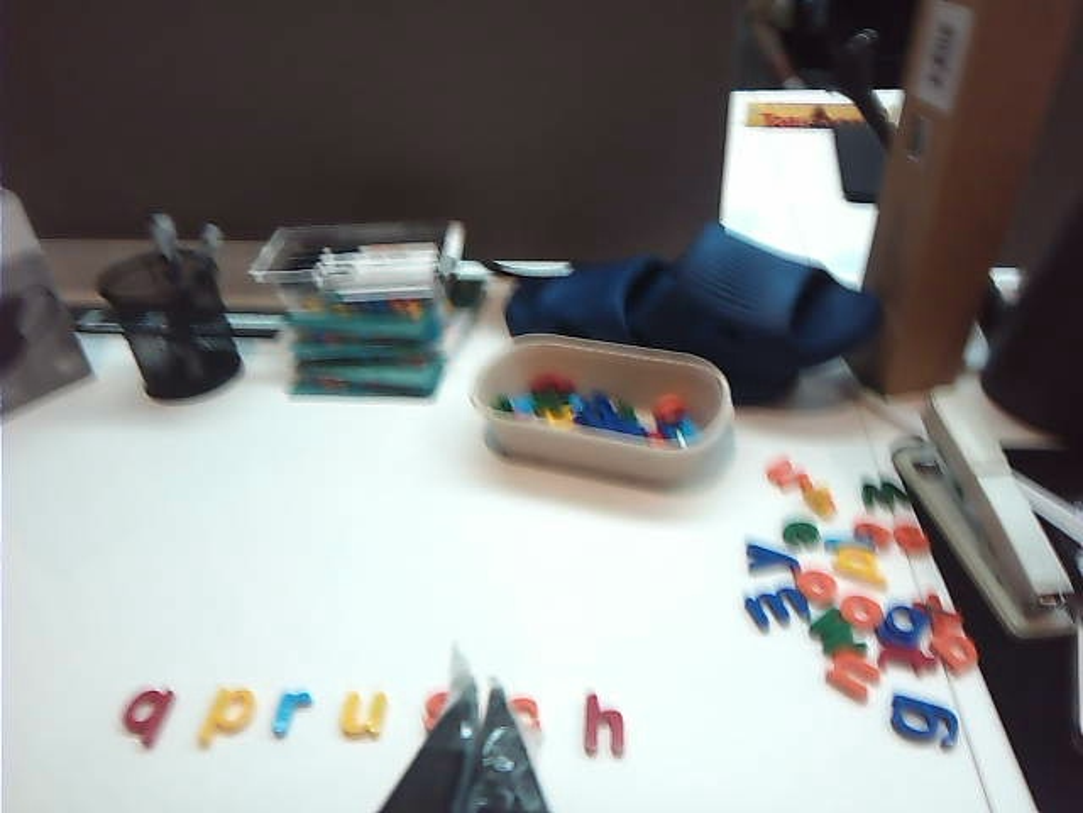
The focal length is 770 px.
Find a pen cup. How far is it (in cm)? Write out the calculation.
Pixel: (166, 304)
Endpoints: (150, 252), (188, 396)
Span in the image = sqrt((188 - 150)^2 + (396 - 252)^2) = 149 px
Actual span ≈ 12.8 cm
Depth = focal length * actual span / span in the image = 770 * 12.8 / 149 = 66.1 cm
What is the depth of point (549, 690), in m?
0.42
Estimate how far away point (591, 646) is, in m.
0.45
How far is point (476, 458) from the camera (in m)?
0.58
